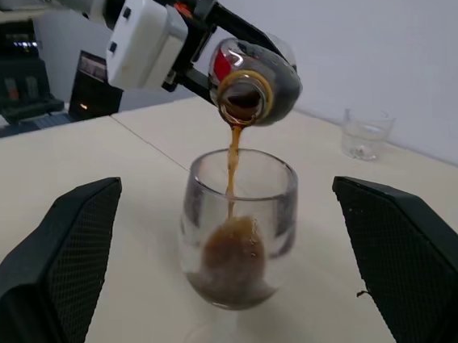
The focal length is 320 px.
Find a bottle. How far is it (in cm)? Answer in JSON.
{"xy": [256, 87], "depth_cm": 16.3}
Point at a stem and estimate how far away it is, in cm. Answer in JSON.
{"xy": [225, 328], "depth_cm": 27.7}
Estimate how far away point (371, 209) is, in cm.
8.0
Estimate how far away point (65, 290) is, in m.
0.06
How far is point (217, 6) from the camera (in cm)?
20.5
